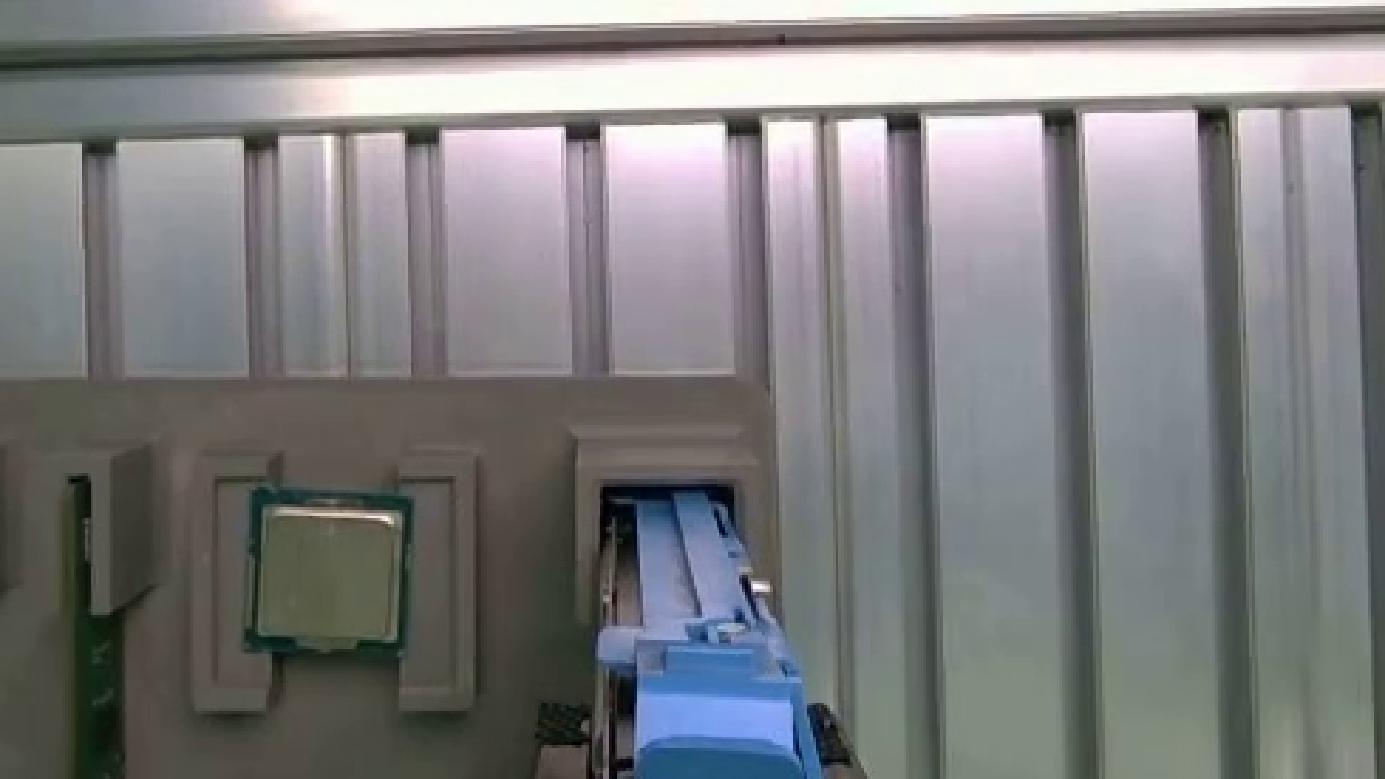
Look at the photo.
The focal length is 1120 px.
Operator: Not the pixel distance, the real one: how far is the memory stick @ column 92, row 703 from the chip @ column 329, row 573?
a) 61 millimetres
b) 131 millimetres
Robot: a) 61 millimetres
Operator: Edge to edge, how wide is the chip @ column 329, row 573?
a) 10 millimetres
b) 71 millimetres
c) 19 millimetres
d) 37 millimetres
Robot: d) 37 millimetres
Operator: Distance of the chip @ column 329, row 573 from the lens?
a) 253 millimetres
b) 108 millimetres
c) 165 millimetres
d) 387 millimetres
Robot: a) 253 millimetres
